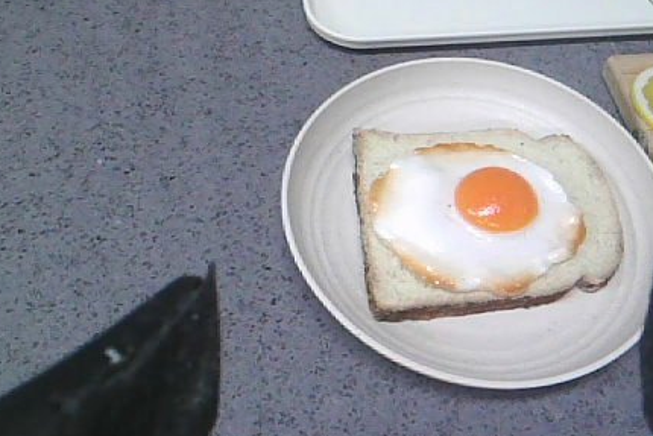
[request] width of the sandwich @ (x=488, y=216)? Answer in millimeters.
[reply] Looks like 133 millimeters.
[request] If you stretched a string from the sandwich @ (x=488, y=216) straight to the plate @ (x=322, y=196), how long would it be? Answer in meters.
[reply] Straight line: 0.087 meters.
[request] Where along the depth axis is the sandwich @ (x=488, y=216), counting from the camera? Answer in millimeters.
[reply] Looks like 365 millimeters.
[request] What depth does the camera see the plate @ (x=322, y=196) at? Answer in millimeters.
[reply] Depth: 385 millimeters.
